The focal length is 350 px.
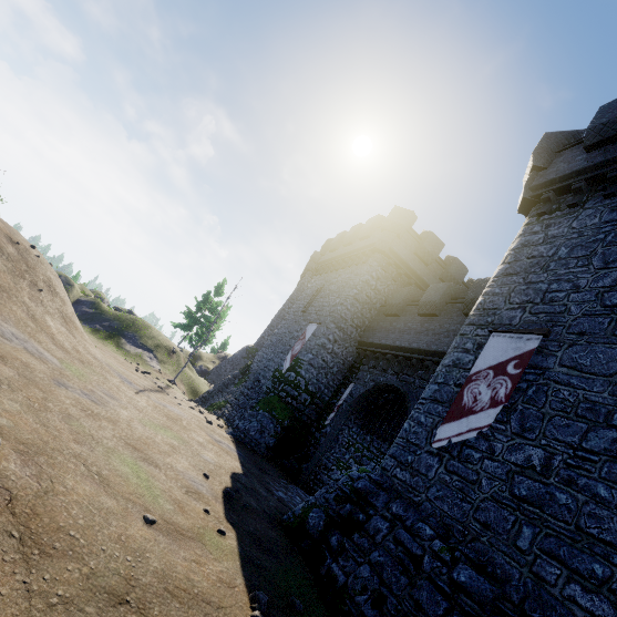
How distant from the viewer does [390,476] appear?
33.4 feet

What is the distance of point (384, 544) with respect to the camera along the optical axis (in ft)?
27.0

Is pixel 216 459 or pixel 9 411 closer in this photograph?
pixel 9 411

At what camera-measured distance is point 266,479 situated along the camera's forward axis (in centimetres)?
1446

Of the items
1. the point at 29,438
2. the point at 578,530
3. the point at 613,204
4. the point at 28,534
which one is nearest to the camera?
the point at 28,534

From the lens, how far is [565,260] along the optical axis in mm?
10539

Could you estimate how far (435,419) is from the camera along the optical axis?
1031 centimetres

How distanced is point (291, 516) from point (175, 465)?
12.7ft

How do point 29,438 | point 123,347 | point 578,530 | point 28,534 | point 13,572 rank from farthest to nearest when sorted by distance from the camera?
point 123,347 → point 578,530 → point 29,438 → point 28,534 → point 13,572

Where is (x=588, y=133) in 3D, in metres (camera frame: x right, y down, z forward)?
(9.30, -5.81, 12.18)

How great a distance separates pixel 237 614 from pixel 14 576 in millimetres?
3065

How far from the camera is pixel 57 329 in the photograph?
12.5 metres

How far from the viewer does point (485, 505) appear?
770 centimetres

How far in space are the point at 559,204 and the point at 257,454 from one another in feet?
53.5

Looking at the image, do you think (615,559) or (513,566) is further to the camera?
(513,566)

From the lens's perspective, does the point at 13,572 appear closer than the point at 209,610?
Yes

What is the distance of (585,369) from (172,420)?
492 inches

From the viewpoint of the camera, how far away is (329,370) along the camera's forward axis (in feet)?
70.2

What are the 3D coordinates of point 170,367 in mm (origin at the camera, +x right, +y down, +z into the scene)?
(-10746, 4574, 27029)

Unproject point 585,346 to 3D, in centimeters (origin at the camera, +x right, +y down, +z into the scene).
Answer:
(636, 88, 838)

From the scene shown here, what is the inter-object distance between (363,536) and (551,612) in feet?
13.0

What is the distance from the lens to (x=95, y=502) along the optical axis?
523cm

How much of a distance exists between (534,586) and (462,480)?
2.40m
